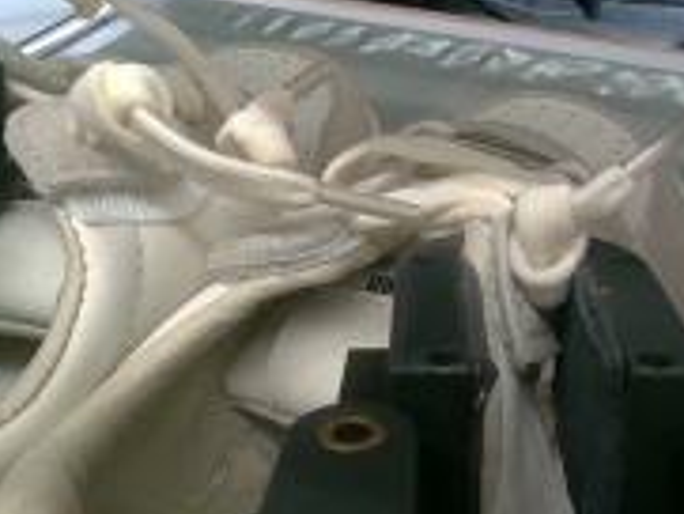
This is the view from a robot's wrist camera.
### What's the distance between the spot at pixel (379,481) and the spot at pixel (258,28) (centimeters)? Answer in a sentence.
The distance separating the spot at pixel (379,481) and the spot at pixel (258,28) is roughly 35.8 cm.

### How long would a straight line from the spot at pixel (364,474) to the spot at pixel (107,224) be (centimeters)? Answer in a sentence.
Taking depth into account, the spot at pixel (364,474) and the spot at pixel (107,224) are 5.0 cm apart.

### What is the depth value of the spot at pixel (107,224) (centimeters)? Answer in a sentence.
Seen from the camera, the spot at pixel (107,224) lies at a depth of 9.8 cm.

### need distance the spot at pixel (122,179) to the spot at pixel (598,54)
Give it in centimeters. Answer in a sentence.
The straight-line distance between the spot at pixel (122,179) and the spot at pixel (598,54) is 28.3 cm.

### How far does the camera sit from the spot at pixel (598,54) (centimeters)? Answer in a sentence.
The camera is separated from the spot at pixel (598,54) by 33.6 cm.

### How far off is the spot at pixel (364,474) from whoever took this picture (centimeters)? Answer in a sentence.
By my estimate, the spot at pixel (364,474) is 6.3 cm from the camera.

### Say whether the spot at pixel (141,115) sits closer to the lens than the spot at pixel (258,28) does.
yes

